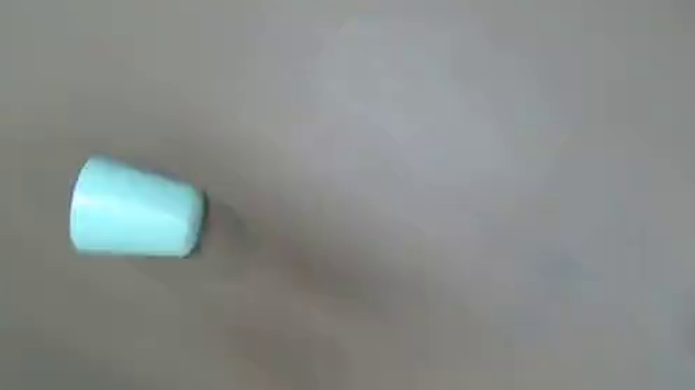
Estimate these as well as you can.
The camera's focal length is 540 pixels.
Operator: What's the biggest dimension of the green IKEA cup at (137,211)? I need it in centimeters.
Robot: 9.8 cm
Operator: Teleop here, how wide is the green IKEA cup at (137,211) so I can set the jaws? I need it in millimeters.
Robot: 68 mm
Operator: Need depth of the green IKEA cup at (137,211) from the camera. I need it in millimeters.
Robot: 407 mm
